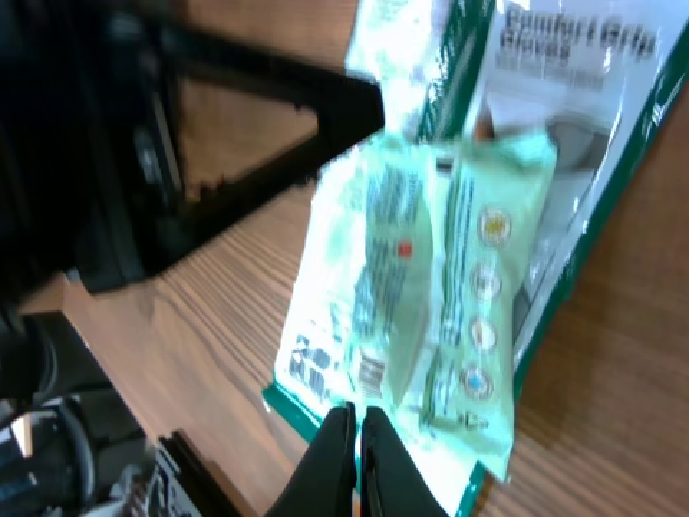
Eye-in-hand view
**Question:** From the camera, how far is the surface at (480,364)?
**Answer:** 17.2 centimeters

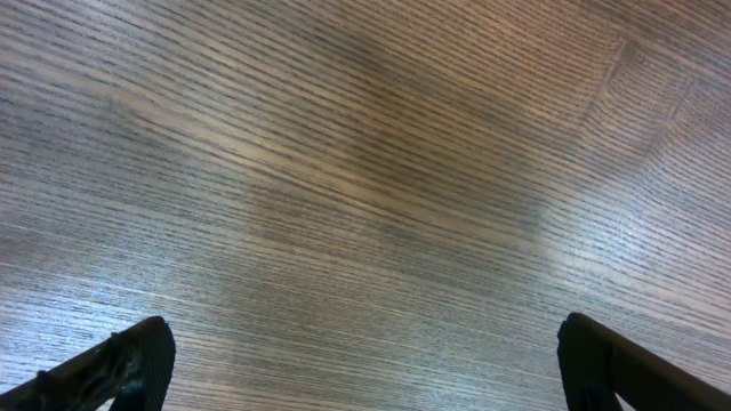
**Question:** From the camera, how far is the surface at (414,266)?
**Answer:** 15.4 centimeters

